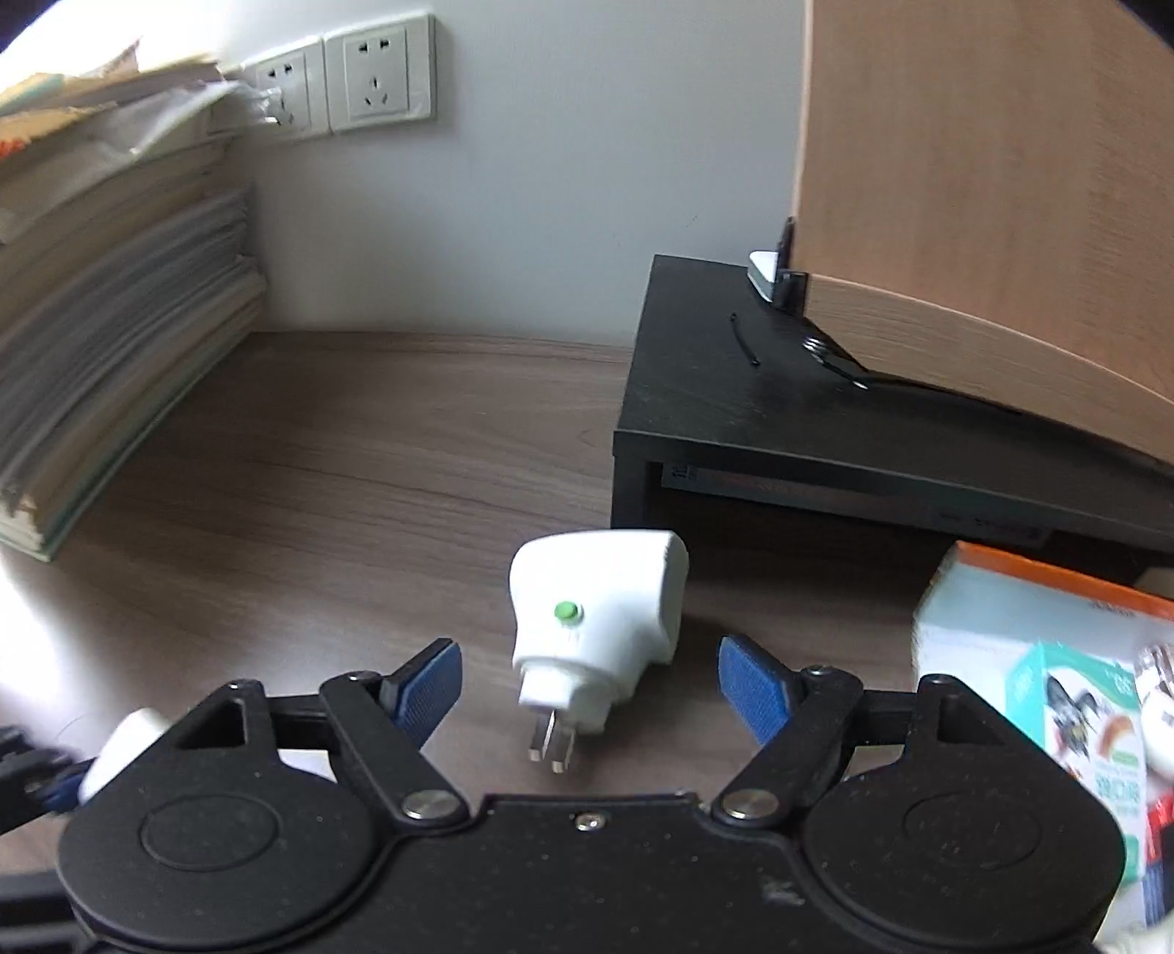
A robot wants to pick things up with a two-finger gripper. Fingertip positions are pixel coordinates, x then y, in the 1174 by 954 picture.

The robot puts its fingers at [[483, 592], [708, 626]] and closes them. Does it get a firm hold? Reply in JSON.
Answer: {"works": true}

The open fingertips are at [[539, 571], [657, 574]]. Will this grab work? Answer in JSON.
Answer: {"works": false, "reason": "too_narrow"}

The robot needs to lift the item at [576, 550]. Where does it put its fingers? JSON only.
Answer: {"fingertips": [[480, 616], [705, 647]]}

